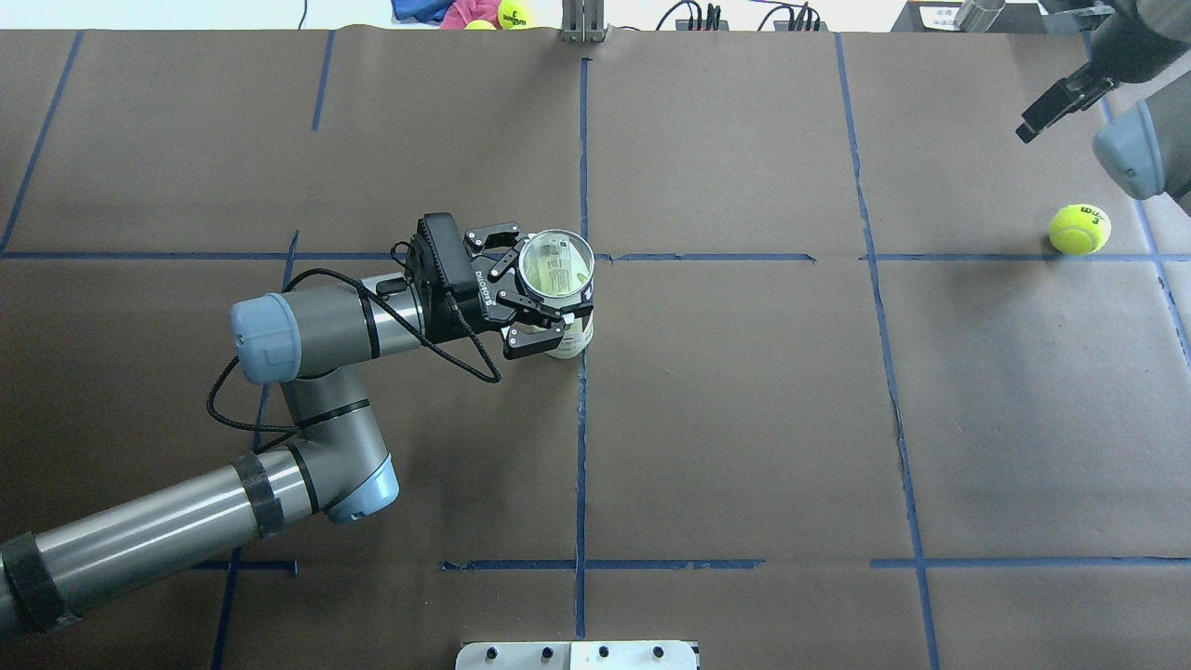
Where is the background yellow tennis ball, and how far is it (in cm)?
(511, 14), 112.3 cm
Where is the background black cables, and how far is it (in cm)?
(806, 19), 112.7 cm
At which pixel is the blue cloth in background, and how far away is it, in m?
(404, 11), 1.176 m
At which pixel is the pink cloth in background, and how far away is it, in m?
(462, 12), 1.159 m
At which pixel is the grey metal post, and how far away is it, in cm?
(582, 20), 99.0 cm
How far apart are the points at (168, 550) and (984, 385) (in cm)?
91.3
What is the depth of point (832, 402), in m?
0.826
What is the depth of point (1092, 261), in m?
0.899
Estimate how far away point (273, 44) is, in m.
1.027
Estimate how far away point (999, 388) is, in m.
0.834
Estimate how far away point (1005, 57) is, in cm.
102.5
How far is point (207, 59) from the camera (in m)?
1.021
